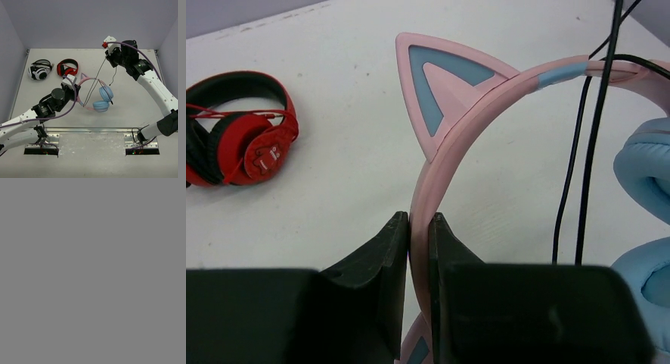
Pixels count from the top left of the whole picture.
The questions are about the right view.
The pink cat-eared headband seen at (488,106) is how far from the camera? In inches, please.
It's about 4.8 in away.

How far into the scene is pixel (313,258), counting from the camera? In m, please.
The camera is 0.348 m from pixel (313,258).

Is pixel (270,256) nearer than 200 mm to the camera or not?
No.

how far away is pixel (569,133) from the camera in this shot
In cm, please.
That's 45.1 cm.

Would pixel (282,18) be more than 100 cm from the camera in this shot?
No.

